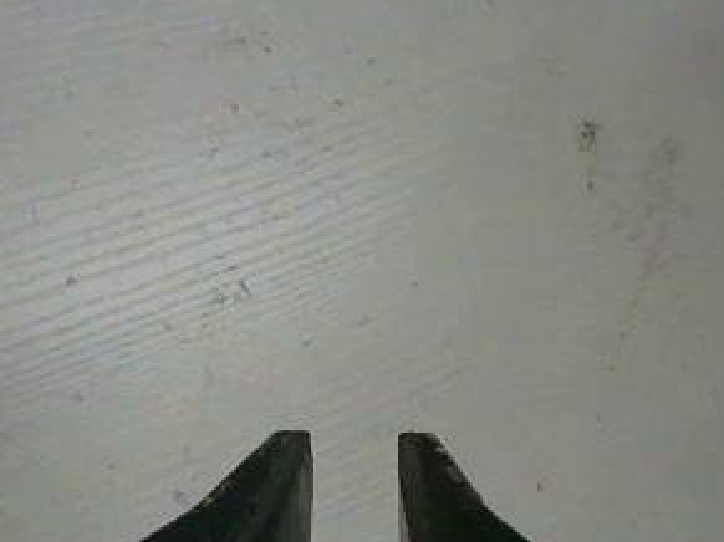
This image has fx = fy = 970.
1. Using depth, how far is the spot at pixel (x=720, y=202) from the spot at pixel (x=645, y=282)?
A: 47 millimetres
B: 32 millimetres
A
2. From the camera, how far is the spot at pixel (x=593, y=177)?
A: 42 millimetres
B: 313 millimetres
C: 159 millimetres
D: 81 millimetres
B
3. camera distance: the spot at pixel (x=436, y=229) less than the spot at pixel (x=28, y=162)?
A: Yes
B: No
B
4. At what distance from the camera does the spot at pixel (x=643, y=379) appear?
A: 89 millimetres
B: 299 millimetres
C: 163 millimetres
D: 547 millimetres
B
